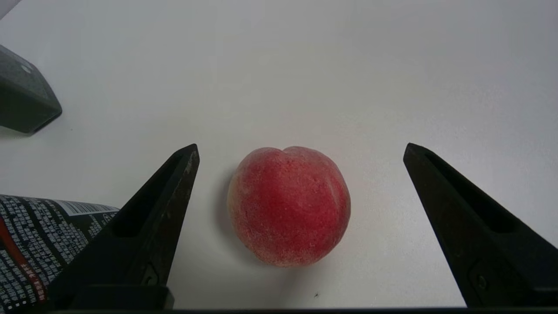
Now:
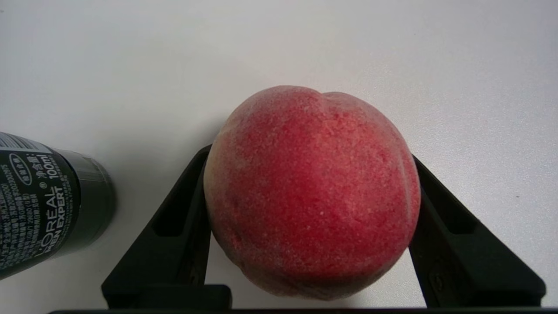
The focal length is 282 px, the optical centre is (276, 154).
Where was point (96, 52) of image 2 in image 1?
[131, 141]
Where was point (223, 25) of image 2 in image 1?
[208, 108]
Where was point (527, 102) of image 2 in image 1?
[418, 118]
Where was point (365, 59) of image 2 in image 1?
[304, 111]
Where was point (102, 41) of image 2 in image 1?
[133, 134]
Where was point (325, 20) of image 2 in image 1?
[274, 91]
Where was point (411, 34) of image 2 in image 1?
[332, 88]
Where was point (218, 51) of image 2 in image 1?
[208, 125]
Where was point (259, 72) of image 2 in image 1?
[236, 134]
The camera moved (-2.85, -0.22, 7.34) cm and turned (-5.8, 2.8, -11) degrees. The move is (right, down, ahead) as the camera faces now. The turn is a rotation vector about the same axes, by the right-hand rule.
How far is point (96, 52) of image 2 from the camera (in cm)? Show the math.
Match in image 1: (131, 141)
Lens distortion: small
Corrected for the turn = (131, 141) rotated by (5.8, -2.8, 11) degrees = (119, 81)
Parallax in y = 81 - 52 = 29 px
Pixels from centre = 81 - 154 = -73 px
Depth = (focal length * move down - pixels from centre * move ahead) / parallax = (282 * (-0.22) - (-73) * 7.34) / 29 = (-62.04 - (-535.82)) / 29 = 473.78 / 29 = 16.3 cm
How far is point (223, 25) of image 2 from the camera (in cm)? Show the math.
Match in image 1: (208, 108)
Lens distortion: small
Corrected for the turn = (208, 108) rotated by (5.8, -2.8, 11) degrees = (205, 63)
Parallax in y = 63 - 25 = 38 px
Pixels from centre = 63 - 154 = -91 px
Depth = (focal length * move down - pixels from centre * move ahead) / parallax = (282 * (-0.22) - (-91) * 7.34) / 38 = (-62.04 - (-667.94)) / 38 = 605.9 / 38 = 15.9 cm
